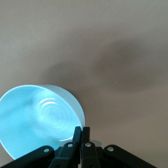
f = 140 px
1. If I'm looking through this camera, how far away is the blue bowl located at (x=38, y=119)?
Roughly 231 mm
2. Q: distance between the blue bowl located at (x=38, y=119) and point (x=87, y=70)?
Roughly 144 mm
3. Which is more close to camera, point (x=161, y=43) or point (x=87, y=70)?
Point (x=161, y=43)
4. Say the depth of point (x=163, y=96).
Roughly 288 mm
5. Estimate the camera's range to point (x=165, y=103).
Roughly 293 mm
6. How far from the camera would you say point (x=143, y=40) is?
Roughly 252 mm
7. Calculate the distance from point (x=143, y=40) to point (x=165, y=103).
Roughly 151 mm
